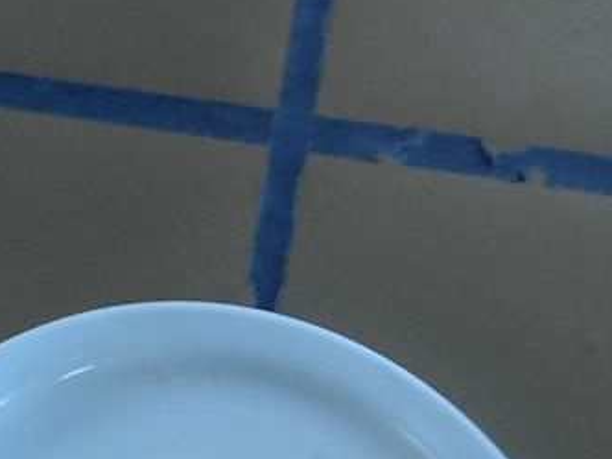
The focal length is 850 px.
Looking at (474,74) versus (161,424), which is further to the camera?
(474,74)

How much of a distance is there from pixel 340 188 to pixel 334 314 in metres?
0.031

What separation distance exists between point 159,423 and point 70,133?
78 millimetres

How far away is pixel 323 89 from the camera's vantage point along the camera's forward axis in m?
0.219

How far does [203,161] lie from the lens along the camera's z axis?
0.706ft

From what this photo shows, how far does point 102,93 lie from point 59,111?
0.47 inches

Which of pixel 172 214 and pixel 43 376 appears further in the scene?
pixel 172 214

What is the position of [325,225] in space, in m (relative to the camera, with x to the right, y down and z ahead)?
(0.005, -0.001, 0.211)

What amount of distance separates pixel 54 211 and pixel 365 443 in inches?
3.80

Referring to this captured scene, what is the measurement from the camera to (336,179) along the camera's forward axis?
0.701 ft

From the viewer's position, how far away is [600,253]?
0.207 m

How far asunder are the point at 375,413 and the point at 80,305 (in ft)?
0.256

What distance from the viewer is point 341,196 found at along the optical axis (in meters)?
0.213

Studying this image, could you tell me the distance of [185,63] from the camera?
8.67 inches

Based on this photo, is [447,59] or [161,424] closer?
[161,424]

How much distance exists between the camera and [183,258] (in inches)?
8.29

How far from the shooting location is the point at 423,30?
22.1 cm

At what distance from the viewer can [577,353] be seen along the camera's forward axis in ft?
0.665

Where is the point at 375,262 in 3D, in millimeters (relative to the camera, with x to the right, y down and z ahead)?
(17, 8, 209)

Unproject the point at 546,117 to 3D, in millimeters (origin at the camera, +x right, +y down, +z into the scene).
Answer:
(58, -27, 216)

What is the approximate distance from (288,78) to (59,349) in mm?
88
